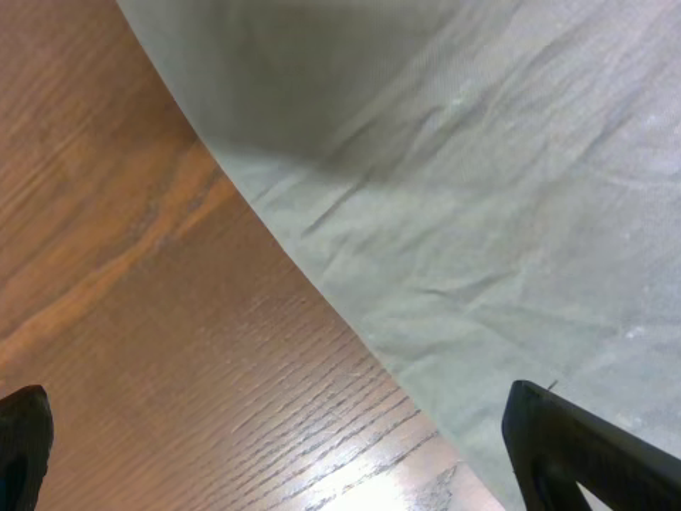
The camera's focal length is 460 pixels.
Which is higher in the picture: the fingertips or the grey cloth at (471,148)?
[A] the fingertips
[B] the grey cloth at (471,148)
B
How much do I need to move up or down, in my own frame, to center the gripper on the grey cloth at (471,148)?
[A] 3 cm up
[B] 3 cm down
A
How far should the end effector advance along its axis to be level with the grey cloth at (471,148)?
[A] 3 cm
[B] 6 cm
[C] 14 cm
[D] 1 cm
C
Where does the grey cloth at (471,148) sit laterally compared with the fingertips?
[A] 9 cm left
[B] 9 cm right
B
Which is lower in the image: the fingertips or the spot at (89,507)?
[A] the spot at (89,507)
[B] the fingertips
A
